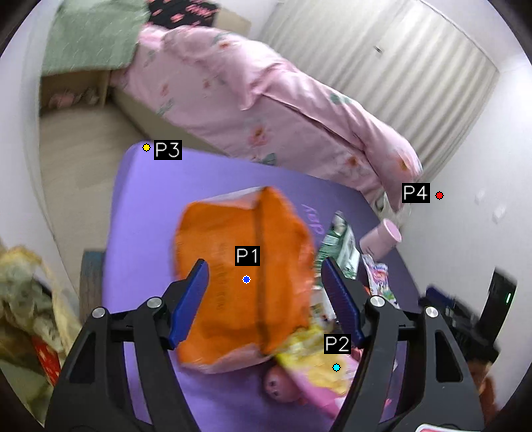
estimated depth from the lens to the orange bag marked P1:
135 millimeters
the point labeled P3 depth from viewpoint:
263 millimeters
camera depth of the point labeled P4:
1405 millimeters
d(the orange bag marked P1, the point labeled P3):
254 millimeters
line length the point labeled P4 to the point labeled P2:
2086 millimeters
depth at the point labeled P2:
118 millimeters
